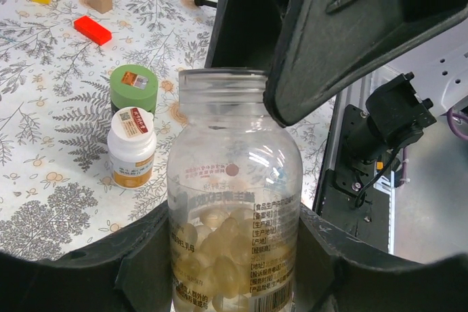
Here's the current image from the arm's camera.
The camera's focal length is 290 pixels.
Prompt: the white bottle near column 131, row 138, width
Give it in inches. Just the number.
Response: 1.8

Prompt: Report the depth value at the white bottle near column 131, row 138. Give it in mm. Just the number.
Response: 276

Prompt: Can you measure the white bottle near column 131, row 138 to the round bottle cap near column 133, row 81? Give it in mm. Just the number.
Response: 73

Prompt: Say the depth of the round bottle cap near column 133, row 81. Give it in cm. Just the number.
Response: 30.8

